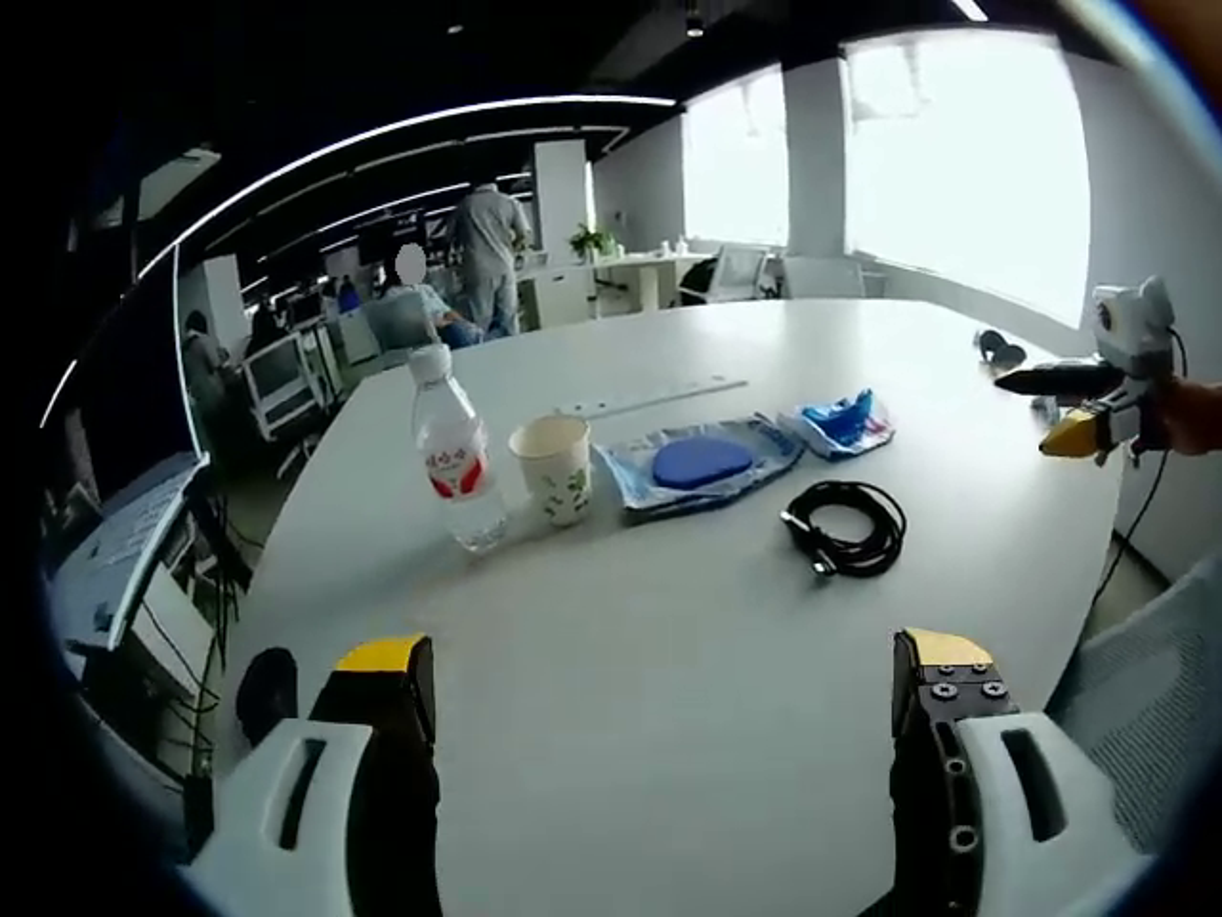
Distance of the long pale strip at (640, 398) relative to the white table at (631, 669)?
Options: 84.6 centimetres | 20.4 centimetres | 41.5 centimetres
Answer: 41.5 centimetres
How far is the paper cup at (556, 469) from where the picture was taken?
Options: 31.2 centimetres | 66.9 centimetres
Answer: 31.2 centimetres
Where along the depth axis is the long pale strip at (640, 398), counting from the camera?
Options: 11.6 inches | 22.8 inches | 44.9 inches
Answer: 22.8 inches
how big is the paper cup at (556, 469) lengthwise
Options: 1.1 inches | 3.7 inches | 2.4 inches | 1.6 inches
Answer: 3.7 inches
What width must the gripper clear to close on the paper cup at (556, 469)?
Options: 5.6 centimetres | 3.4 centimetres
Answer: 5.6 centimetres
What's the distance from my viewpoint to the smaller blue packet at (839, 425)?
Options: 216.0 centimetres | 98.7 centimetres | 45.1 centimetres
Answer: 45.1 centimetres
